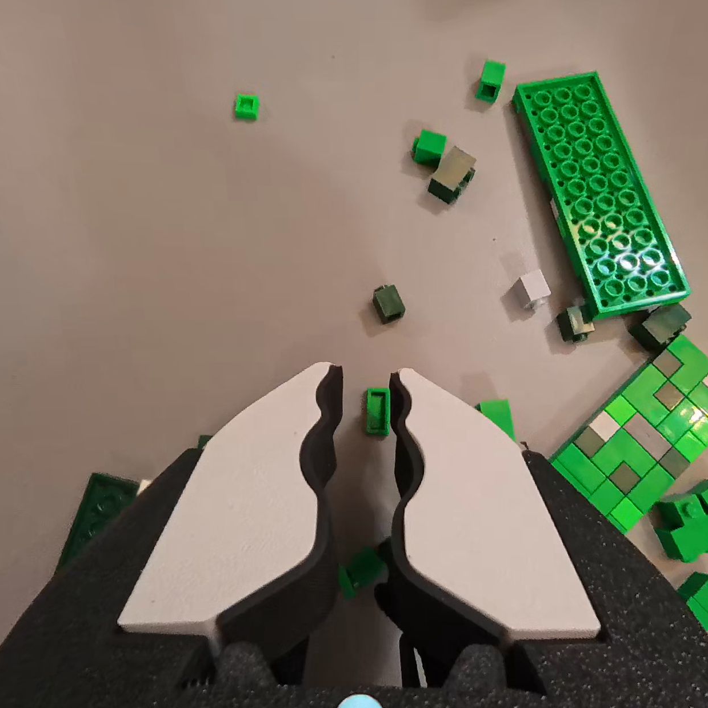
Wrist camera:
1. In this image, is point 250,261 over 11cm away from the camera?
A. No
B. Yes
B.
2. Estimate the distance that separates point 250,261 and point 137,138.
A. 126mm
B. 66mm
B.
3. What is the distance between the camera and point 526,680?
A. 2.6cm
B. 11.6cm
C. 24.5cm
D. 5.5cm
D.
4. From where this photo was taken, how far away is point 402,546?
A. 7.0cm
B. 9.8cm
A.
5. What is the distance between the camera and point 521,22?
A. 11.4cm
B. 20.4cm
B.
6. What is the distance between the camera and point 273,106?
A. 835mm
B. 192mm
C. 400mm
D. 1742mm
B.
